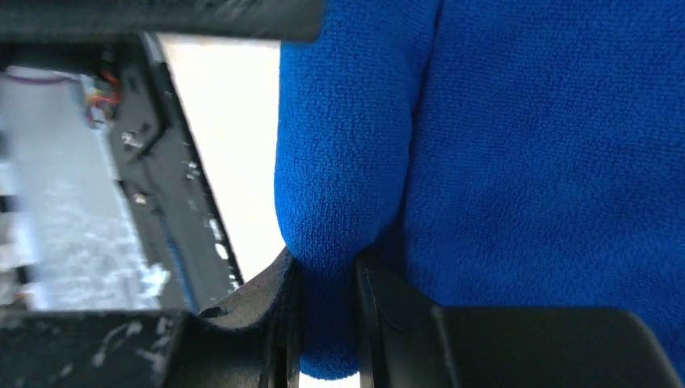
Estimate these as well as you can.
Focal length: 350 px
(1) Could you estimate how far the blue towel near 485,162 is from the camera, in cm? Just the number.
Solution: 11.3
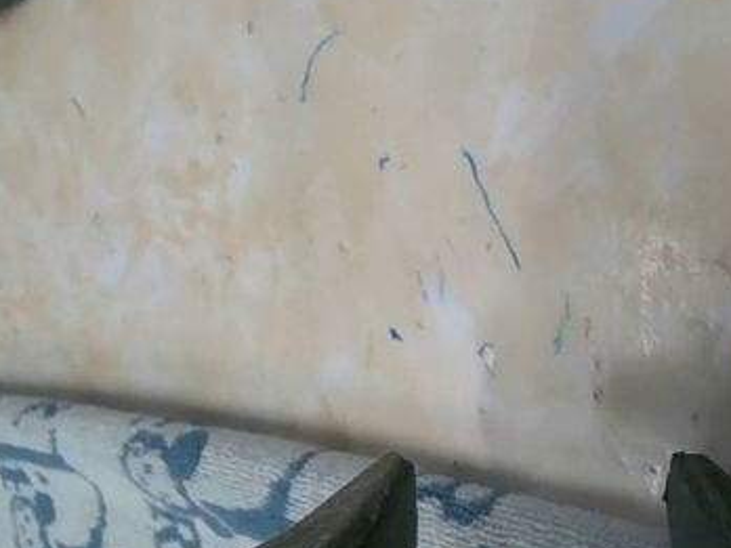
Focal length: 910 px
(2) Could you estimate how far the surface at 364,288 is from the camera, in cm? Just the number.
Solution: 19.8
